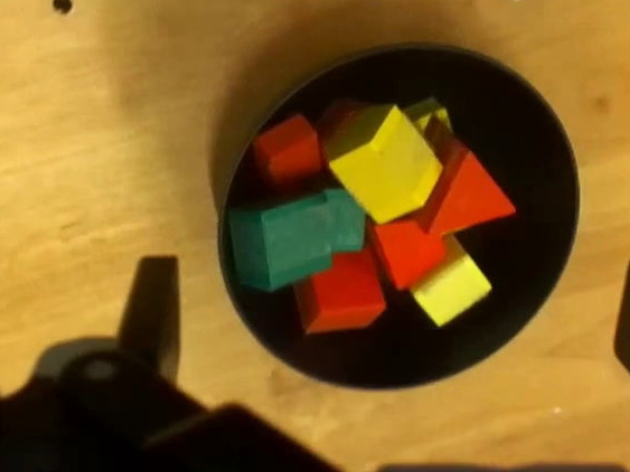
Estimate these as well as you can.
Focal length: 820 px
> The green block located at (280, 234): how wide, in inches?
Probably around 2 in.
